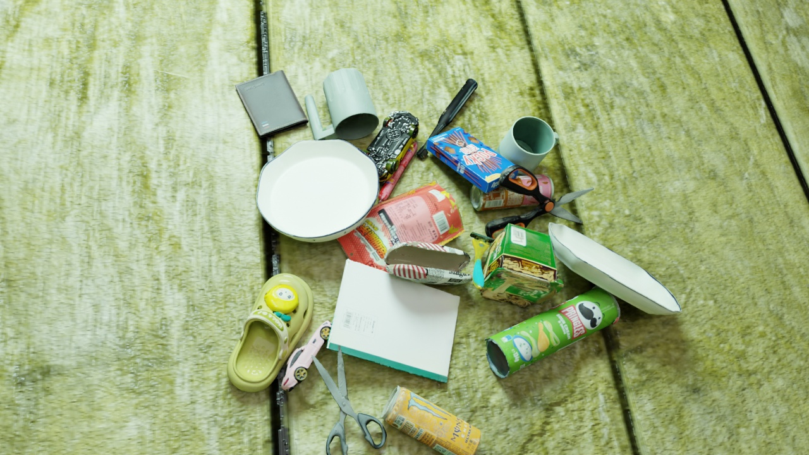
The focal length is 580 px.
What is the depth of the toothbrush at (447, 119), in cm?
112.7
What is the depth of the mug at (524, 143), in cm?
108.7
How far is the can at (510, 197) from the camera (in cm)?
107.1
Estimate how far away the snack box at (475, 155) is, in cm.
106.0
